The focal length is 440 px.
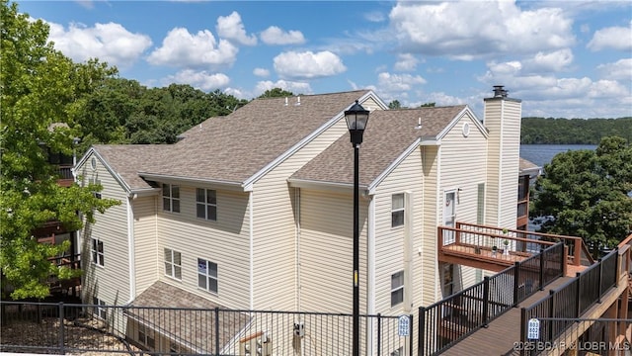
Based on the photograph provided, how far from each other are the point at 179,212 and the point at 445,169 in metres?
9.36

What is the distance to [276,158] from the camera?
45.6 feet

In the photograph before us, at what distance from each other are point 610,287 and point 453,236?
15.2 ft

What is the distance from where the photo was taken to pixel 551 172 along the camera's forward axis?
2648cm

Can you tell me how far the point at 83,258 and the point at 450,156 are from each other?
15961mm

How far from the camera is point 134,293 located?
16312 millimetres

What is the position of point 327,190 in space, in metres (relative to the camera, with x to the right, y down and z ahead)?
(0.34, 0.37, 13.38)

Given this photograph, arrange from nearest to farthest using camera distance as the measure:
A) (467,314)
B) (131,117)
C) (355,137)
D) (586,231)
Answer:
(355,137), (467,314), (586,231), (131,117)

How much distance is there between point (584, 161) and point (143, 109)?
4192 cm

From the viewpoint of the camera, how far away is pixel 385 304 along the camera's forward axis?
1347 centimetres

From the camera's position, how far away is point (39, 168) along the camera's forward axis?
1365cm

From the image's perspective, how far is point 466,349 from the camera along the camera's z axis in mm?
9039

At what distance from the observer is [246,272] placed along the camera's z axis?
13.4 meters

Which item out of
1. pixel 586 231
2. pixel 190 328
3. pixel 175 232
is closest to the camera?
pixel 190 328

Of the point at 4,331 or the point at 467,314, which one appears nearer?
the point at 467,314

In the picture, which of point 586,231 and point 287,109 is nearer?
point 287,109

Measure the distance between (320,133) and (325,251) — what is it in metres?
4.21

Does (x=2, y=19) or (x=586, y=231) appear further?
(x=586, y=231)

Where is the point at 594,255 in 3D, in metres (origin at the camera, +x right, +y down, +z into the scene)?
(16.13, 4.48, 25.61)

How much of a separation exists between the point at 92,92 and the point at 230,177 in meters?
18.5

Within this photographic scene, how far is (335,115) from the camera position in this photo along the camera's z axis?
16.2 metres

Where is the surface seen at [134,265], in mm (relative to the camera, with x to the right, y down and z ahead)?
(-6649, 3207, 16250)

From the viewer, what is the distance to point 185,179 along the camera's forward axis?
14703mm
